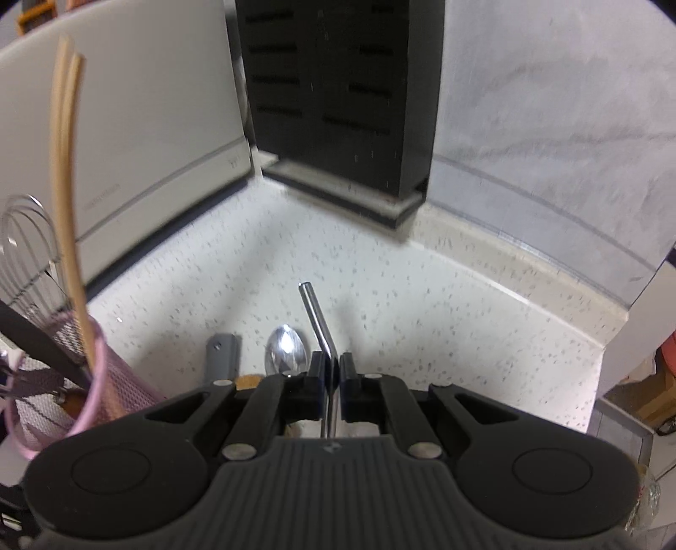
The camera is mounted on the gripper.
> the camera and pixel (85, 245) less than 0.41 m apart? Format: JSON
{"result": true}
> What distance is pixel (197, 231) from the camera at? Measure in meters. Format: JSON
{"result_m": 0.325}
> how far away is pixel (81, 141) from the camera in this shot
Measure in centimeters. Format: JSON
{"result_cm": 19.0}
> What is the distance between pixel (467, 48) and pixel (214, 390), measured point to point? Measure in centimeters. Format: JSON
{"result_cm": 23.9}
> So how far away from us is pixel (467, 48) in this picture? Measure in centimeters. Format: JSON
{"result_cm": 15.5}
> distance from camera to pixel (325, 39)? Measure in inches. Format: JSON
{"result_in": 6.5}
